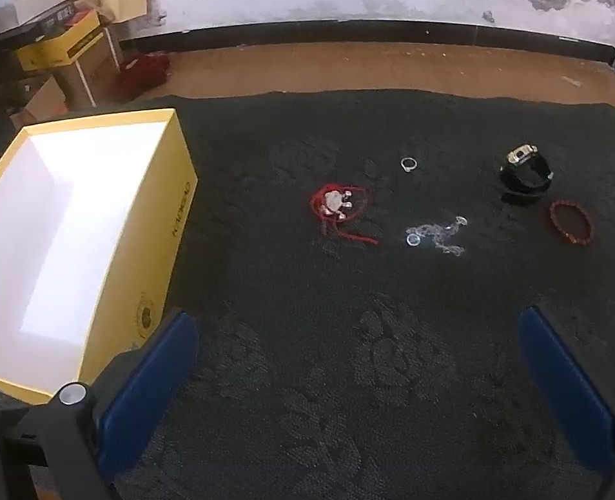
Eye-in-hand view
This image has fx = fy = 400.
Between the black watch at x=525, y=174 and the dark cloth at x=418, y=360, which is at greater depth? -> The black watch is farther.
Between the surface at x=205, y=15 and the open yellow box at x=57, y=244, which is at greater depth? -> The surface at x=205, y=15 is farther.
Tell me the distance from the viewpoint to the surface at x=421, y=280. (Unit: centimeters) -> The depth is 37.3 centimeters.
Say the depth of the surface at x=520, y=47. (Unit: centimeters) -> Depth: 145.3 centimeters.
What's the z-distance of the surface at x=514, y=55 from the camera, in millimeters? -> Somewhere near 1447 millimeters.
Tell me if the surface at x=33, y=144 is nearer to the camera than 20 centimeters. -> no
